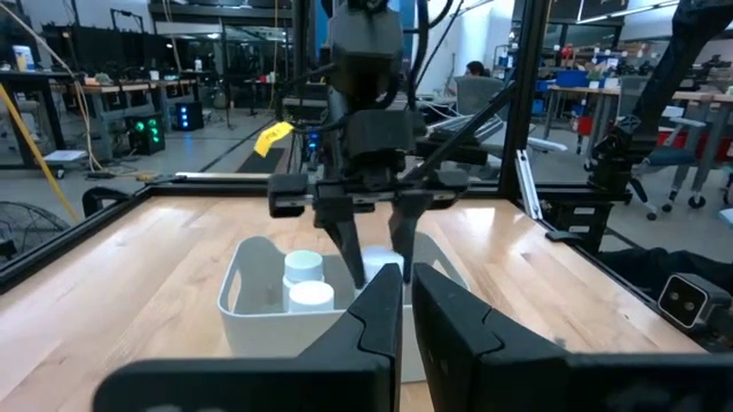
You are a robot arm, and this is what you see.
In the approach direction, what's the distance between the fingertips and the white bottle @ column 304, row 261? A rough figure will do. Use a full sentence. Along where the gripper points, the separation between its tips and the white bottle @ column 304, row 261 is 21 cm.
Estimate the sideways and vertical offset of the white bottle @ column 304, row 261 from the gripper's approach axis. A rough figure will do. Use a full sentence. To line the gripper up with the white bottle @ column 304, row 261 in its own frame, it should move 7 cm left and 11 cm down.
